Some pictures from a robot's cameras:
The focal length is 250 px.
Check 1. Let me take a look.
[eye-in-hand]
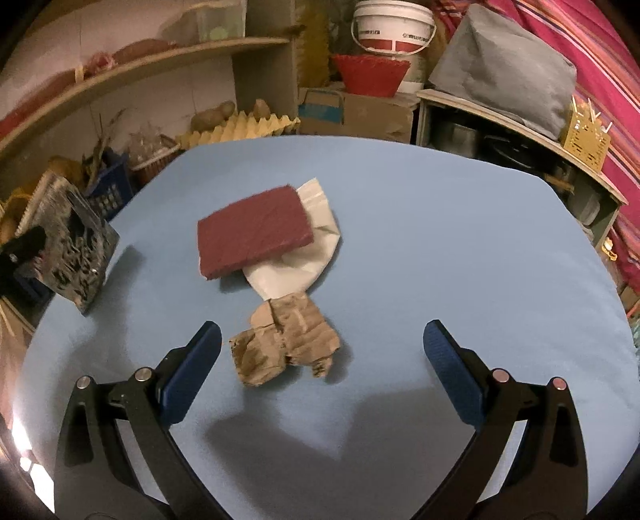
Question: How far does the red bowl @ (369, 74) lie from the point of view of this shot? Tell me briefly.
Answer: I'd say 547 millimetres.

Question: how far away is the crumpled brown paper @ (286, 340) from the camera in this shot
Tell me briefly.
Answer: Its depth is about 117 millimetres.

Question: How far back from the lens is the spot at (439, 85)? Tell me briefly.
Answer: The camera is 653 millimetres from the spot at (439, 85).

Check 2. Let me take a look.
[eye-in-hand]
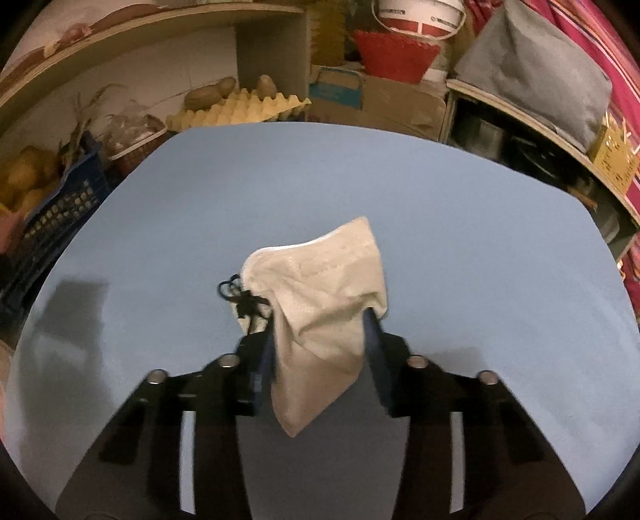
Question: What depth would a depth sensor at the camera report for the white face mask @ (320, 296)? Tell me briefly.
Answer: I'd say 119 millimetres.

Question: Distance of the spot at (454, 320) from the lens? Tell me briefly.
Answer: Around 131 millimetres.

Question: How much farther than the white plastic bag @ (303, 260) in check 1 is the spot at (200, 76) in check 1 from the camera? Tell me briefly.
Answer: Around 386 millimetres, I think.

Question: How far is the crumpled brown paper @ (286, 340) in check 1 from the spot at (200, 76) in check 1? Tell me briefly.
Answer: The distance is about 841 millimetres.

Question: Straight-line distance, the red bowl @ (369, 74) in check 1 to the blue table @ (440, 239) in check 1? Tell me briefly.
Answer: About 595 millimetres.

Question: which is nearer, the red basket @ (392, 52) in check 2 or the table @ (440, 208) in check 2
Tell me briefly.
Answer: I'd say the table.

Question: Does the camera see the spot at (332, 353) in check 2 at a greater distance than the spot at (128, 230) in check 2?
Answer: no

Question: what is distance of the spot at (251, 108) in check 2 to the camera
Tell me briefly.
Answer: Maybe 506 millimetres.

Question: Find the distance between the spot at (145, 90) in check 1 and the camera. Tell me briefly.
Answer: It's roughly 437 millimetres from the lens.

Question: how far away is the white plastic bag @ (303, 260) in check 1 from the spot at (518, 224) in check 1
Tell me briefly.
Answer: ~260 millimetres

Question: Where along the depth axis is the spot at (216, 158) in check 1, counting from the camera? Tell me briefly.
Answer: Around 358 millimetres.

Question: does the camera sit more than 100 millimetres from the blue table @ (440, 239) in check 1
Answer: yes

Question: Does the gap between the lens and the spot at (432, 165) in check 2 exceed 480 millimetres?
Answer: no

